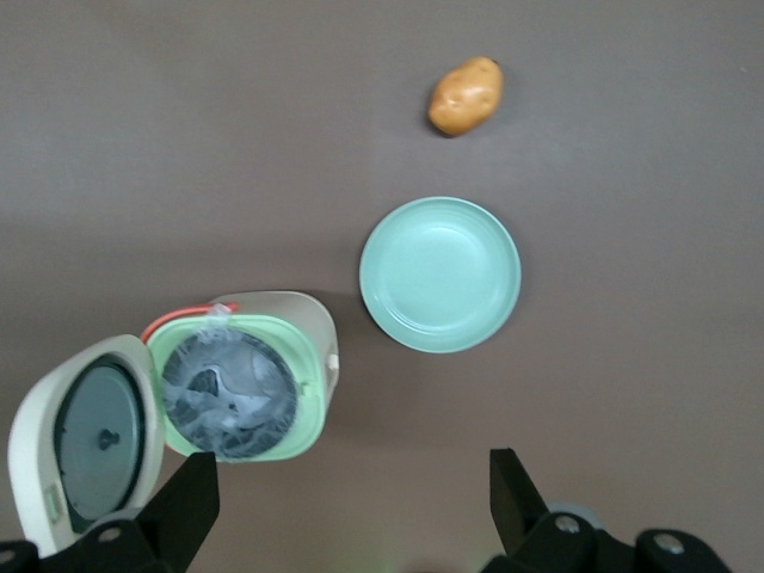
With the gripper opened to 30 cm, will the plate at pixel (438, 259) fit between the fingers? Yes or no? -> Yes
